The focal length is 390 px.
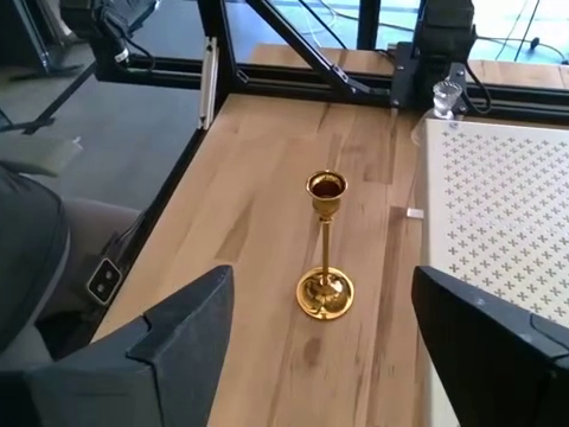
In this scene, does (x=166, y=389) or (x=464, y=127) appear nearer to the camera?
(x=166, y=389)

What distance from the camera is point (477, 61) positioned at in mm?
732

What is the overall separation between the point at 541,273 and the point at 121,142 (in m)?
1.957

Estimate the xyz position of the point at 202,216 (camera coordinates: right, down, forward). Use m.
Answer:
(-0.115, 0.004, 0.543)

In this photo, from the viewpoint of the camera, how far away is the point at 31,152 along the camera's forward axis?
31.65 inches

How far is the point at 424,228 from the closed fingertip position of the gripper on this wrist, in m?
0.239

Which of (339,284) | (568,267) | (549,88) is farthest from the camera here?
(549,88)

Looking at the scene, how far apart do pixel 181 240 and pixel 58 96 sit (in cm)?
219.8

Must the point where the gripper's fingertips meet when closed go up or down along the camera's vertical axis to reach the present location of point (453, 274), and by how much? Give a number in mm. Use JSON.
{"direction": "down", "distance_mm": 28}

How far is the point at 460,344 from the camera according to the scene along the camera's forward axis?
0.080 m

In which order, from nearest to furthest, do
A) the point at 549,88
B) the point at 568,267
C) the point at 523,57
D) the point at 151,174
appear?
the point at 568,267
the point at 549,88
the point at 151,174
the point at 523,57

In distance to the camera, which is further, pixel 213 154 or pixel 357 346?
pixel 213 154

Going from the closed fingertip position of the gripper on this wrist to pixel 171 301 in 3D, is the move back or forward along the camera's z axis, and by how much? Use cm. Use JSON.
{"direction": "back", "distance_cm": 2.9}

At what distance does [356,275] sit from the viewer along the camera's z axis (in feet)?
1.534

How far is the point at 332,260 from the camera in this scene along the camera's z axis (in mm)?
483

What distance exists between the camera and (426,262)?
30.1 centimetres

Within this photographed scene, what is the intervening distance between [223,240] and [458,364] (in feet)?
1.477

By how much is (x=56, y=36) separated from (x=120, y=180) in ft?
5.039

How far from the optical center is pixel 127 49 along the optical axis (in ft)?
2.496

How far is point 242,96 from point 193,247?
0.334 metres

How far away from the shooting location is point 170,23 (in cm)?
273.2

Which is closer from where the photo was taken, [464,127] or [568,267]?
[568,267]

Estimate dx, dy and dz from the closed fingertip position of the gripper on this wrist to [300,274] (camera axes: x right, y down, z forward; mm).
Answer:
(7, 57, 366)

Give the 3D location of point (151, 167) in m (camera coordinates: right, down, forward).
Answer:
(-0.615, -0.211, 1.785)

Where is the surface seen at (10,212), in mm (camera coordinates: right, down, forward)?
(-416, -1, 588)

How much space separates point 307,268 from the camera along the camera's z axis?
478 mm

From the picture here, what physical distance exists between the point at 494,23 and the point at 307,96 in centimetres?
244.2
